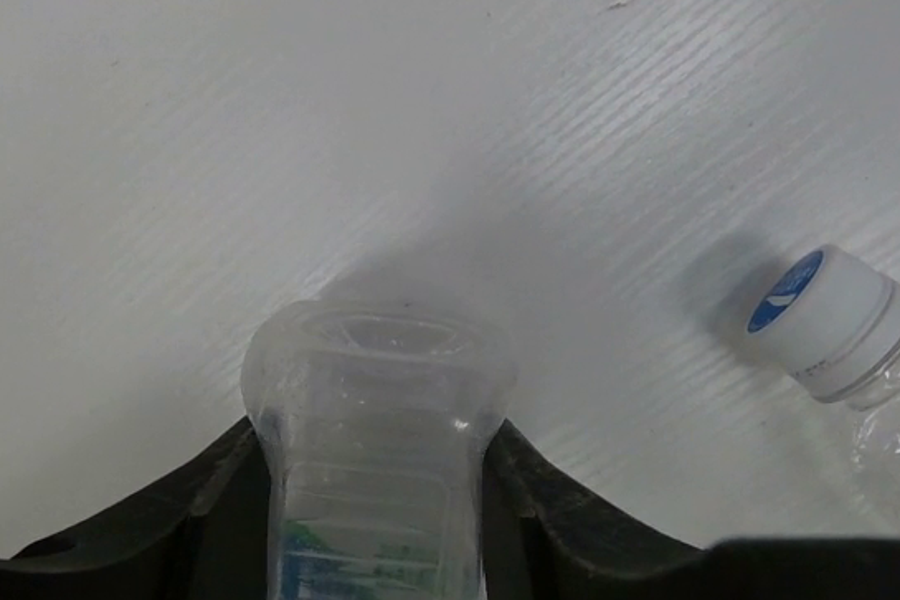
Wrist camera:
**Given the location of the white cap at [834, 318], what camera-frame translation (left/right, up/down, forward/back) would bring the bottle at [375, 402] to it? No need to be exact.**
99 millimetres right, 18 millimetres up, 4 millimetres forward

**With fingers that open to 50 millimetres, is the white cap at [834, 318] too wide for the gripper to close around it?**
no

